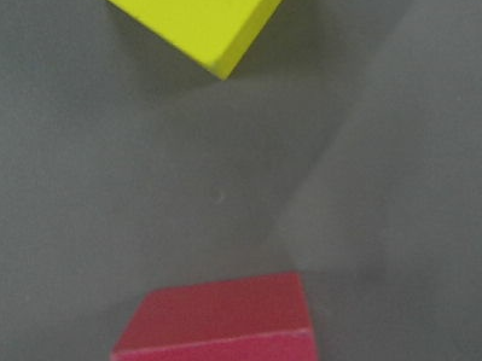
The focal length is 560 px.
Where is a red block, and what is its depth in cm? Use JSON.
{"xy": [241, 335], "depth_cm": 13.9}
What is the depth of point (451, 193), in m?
0.18
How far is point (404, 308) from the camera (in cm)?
18.5
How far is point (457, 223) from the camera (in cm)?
18.5
